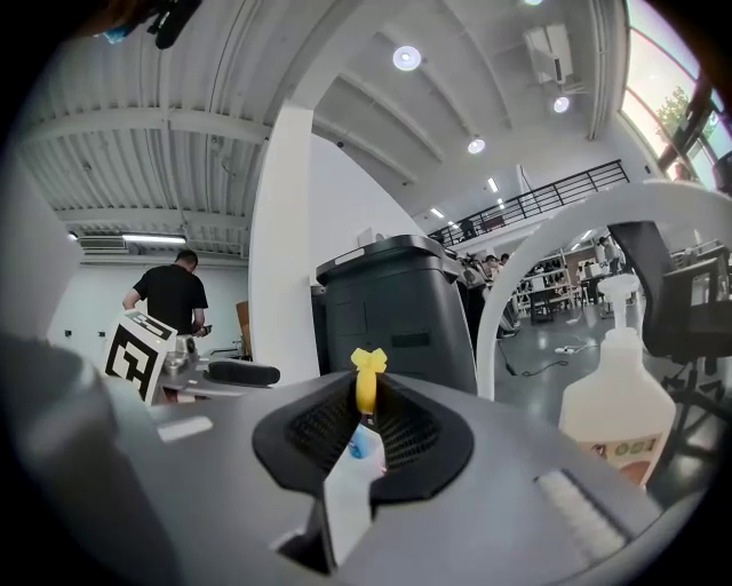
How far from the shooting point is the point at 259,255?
0.582 meters

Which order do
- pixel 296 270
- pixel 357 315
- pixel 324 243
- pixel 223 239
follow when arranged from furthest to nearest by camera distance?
pixel 223 239 → pixel 324 243 → pixel 296 270 → pixel 357 315

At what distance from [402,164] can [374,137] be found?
1.227 meters

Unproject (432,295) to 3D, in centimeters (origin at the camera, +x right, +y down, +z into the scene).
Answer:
(19.3, 3.1, 50.7)

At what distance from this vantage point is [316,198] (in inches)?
72.93

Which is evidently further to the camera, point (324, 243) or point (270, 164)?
point (324, 243)

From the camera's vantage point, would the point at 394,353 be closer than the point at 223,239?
Yes

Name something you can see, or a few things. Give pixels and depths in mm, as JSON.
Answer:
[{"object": "brush", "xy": [367, 385], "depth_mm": 97}]

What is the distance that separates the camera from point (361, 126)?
132.97 inches

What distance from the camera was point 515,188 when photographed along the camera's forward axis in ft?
12.743

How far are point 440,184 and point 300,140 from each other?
5.462 m

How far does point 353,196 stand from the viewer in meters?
2.329

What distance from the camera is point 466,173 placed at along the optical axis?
14.054ft

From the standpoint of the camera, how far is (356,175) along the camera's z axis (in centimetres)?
249.8

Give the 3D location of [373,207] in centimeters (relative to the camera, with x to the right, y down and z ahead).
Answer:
(5.9, -122.2, 255.8)

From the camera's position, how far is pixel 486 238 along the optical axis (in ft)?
14.040

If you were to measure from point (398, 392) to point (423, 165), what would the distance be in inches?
241.43

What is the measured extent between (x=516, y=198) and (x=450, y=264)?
586.8 cm
